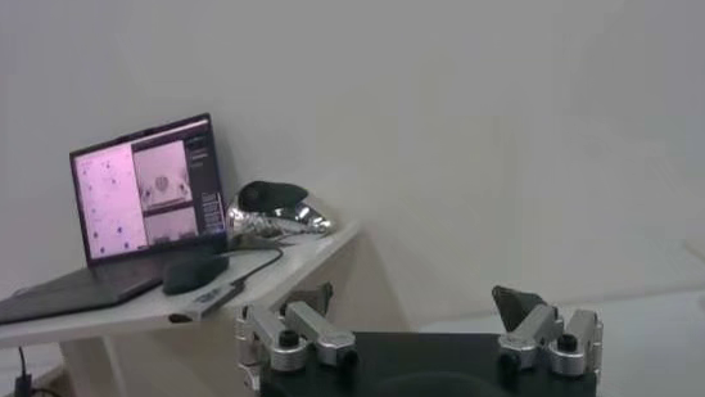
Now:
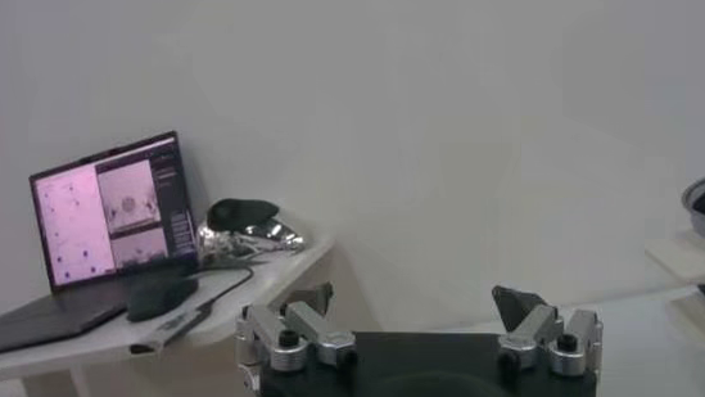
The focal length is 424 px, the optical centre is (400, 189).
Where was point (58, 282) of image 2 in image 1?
[93, 256]
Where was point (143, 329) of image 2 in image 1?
[179, 301]
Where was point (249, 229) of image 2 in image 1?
[278, 211]
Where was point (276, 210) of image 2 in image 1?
[305, 193]
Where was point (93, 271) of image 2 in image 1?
[126, 247]
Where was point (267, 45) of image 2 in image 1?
[301, 30]
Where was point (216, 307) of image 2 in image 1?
[248, 284]
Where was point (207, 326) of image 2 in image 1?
[240, 301]
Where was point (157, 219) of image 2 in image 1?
[188, 198]
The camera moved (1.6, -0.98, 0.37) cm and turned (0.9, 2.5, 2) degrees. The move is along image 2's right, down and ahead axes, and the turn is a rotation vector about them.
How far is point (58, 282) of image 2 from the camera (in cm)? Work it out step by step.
In image 1: (93, 256)
Lens distortion: small
Corrected for the turn = (93, 256) rotated by (-0.9, -2.5, -2) degrees = (66, 277)
Shift in x = 66 - 58 = 8 px, too small to triangulate
Depth ~ 84.1 cm
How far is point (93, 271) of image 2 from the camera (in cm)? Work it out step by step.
In image 1: (126, 247)
Lens distortion: small
Corrected for the turn = (126, 247) rotated by (-0.9, -2.5, -2) degrees = (101, 266)
Shift in x = 101 - 93 = 8 px, too small to triangulate
Depth ~ 82.1 cm
